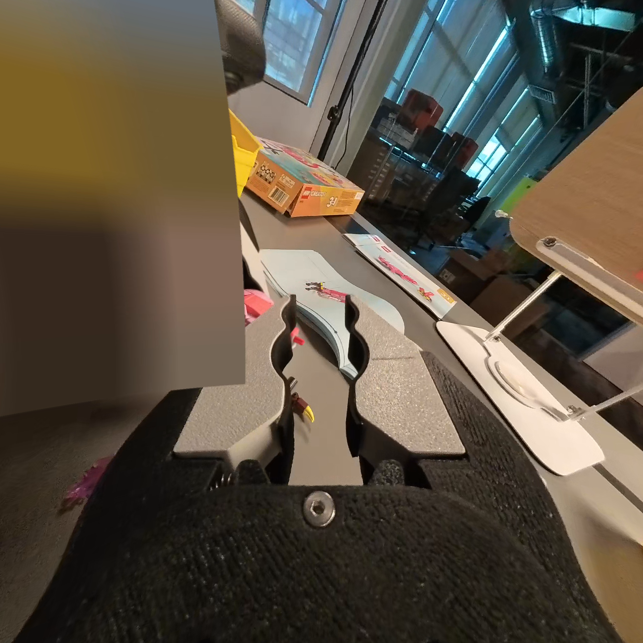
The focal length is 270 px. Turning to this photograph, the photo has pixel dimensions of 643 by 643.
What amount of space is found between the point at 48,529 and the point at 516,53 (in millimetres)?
6922

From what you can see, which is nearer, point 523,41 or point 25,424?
point 25,424

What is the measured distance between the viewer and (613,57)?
333.2 centimetres

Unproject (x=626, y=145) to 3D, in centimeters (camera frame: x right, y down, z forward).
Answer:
(34.5, -19.9, 30.5)

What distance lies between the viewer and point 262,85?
2643mm

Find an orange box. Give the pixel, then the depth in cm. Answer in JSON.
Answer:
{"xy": [306, 181], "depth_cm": 45.0}

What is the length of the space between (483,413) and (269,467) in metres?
0.14

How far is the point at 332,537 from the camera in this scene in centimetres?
4.6

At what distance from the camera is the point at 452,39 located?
356.5cm

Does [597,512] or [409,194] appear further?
[409,194]

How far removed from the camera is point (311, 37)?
8.734ft

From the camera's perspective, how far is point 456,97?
4.32 meters

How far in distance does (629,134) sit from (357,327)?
44.5 cm

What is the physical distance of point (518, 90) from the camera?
188.87 inches

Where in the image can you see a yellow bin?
(243, 149)

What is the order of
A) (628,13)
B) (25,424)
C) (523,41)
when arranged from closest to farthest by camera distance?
(25,424), (628,13), (523,41)

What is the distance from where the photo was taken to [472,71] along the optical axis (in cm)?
413.4

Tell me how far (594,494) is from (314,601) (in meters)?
0.40

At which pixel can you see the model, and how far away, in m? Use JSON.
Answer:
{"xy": [256, 302], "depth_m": 0.189}

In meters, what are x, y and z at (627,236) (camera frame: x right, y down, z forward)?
(0.329, -0.091, 0.290)
